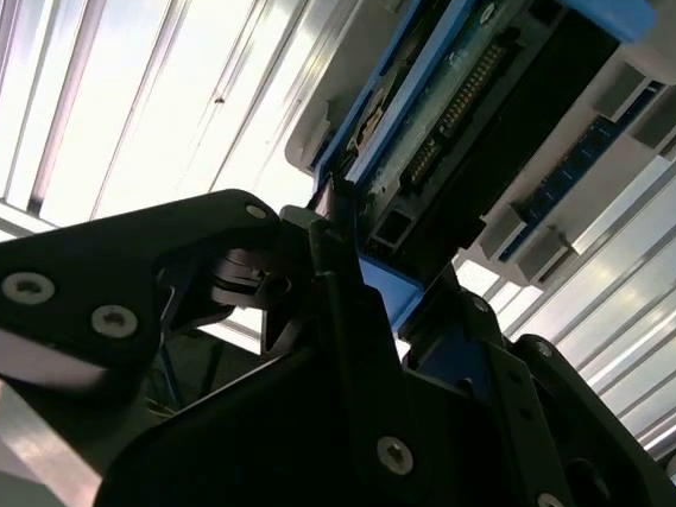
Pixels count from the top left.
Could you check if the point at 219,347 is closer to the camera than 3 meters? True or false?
true
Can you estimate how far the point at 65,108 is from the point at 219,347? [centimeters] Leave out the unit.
120.6
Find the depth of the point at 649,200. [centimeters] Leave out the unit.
32.2
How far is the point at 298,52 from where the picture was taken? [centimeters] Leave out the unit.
27.5
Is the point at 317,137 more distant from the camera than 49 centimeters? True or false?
false
